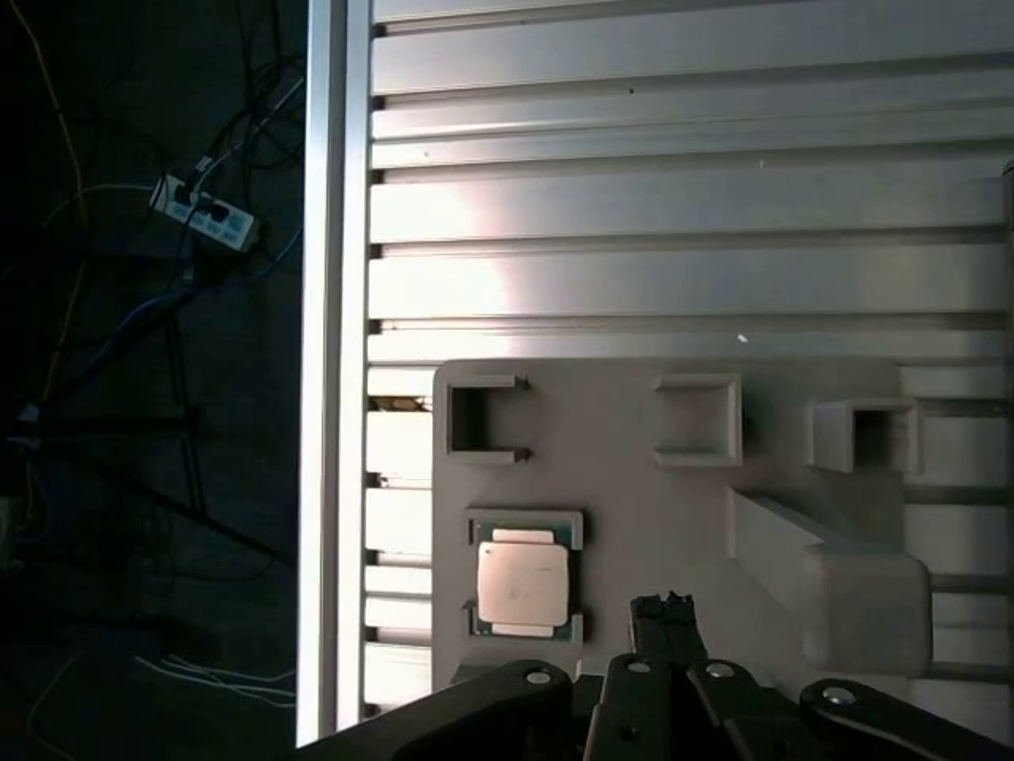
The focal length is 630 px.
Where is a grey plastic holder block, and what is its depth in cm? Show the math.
Position in the image: (850, 420)
Edge pixels: (810, 435), (921, 435)
Size in pixels = 921 - 810 = 111 px
Physical size ~ 4.4 cm
Distance = focal length * physical size / size in pixels = 630 * 4.4 / 111 = 25.0 cm
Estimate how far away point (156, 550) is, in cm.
128.0
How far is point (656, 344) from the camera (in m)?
0.303
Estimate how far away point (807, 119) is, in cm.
29.5
